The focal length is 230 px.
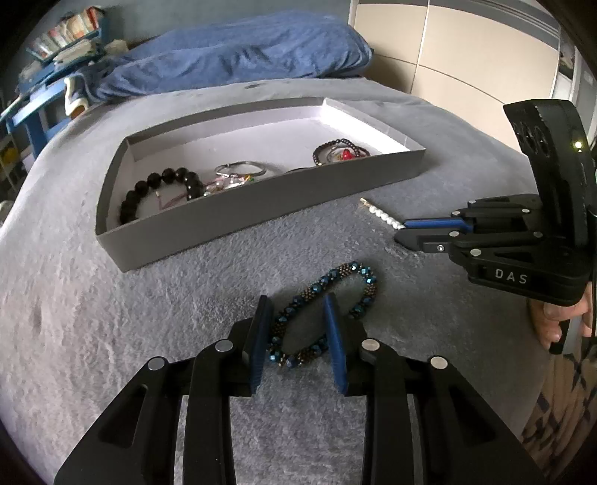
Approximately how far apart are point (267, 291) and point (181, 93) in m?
0.72

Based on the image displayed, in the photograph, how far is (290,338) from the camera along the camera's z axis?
4.20 inches

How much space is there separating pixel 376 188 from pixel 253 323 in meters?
0.17

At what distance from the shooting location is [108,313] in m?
0.10

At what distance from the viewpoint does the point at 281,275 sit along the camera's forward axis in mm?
132

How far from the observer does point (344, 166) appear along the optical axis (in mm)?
156

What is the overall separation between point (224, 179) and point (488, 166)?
0.45m

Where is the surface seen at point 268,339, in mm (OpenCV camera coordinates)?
(-14, 44, 103)

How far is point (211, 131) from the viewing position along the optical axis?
10.03 inches

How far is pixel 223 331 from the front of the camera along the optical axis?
10.6cm

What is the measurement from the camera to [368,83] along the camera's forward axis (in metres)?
0.79

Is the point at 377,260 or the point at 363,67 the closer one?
the point at 377,260

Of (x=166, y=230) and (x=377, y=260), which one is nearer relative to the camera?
(x=166, y=230)

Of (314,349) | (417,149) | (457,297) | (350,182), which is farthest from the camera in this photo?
(417,149)

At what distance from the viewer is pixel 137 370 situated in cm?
8.4

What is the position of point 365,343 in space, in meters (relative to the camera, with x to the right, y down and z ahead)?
(0.023, 0.033, 0.073)

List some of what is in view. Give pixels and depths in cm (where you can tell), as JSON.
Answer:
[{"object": "dark blue beaded bracelet", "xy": [328, 287]}, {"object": "black bead bracelet", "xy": [161, 186]}, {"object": "blue duvet", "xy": [231, 63], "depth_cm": 68.0}]

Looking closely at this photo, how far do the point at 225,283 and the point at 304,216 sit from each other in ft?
0.24
